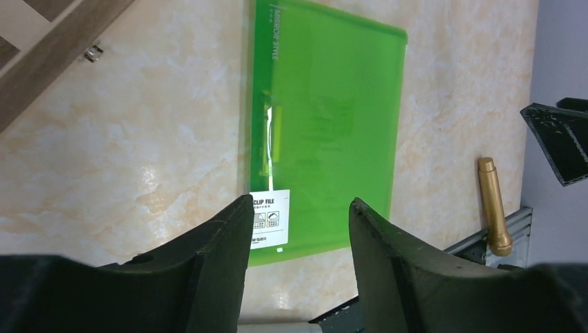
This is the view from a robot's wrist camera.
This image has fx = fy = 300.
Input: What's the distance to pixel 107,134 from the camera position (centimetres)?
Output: 28
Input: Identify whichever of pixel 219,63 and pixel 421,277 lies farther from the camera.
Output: pixel 219,63
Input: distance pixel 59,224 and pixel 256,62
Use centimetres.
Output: 25
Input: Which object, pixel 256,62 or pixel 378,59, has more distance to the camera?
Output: pixel 378,59
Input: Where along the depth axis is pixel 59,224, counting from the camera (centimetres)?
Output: 28
